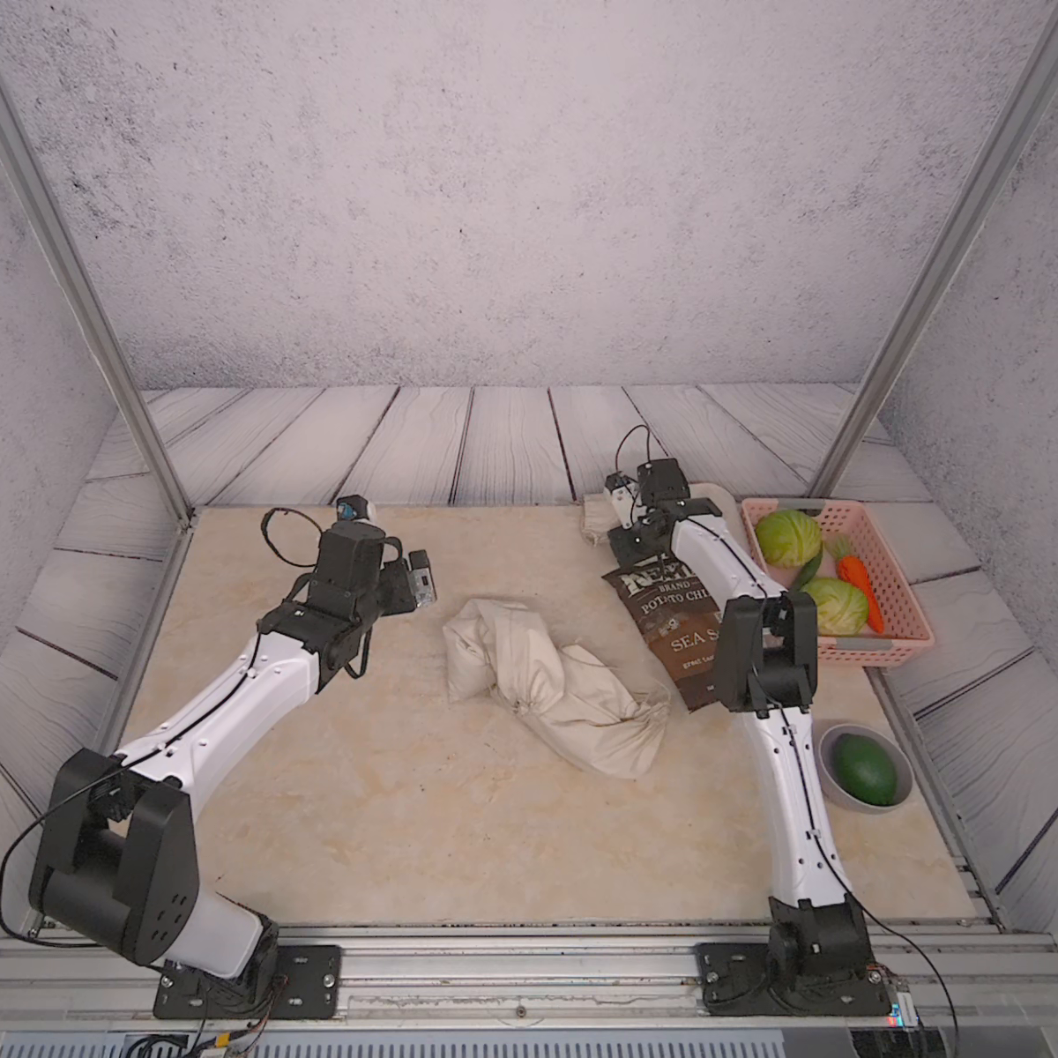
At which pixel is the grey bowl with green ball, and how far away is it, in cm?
(867, 767), 84.8 cm
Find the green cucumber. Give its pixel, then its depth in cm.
(808, 570), 111.7 cm
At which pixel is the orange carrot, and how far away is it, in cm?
(852, 569), 110.1 cm
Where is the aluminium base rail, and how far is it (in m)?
(423, 973), 0.762 m
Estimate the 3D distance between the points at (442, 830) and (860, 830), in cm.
54.0
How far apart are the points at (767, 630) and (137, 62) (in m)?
0.963
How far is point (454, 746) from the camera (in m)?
0.934
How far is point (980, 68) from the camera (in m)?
0.765
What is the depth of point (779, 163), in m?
0.839
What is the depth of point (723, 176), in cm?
85.0
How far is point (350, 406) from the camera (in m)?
1.107
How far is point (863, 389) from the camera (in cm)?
106.7
